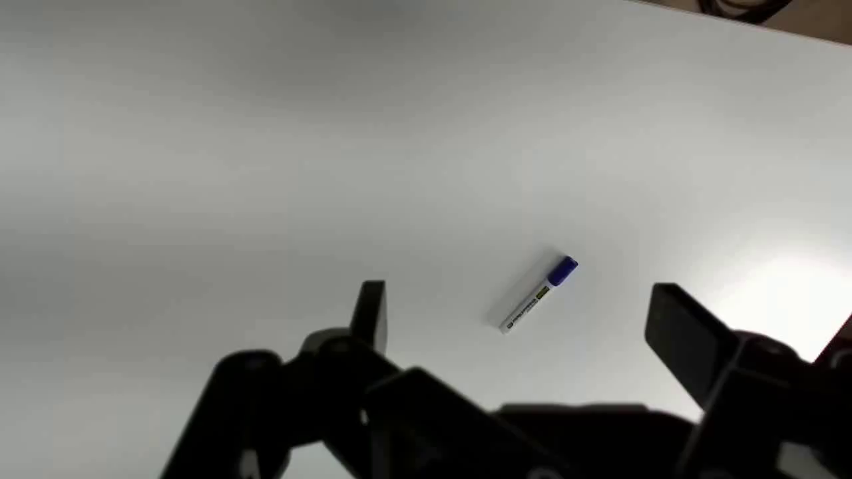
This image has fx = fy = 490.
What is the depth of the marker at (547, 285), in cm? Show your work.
Real size ≈ 13.1 cm
Edge pixels: (502, 333), (573, 259)
Apparent size = √((573 - 502)² + (333 - 259)²) = 103 px
Depth = focal length · real size / apparent size = 490 · 13.1 / 103 = 62.3 cm
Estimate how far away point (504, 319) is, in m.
0.63
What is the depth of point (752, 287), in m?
0.66
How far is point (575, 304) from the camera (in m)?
0.64
